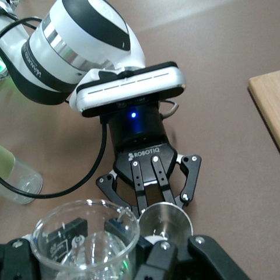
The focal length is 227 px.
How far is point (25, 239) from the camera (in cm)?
10.6
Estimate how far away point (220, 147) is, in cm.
35.7
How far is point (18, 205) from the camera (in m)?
0.444
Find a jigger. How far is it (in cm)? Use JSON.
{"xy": [164, 221], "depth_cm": 21.5}
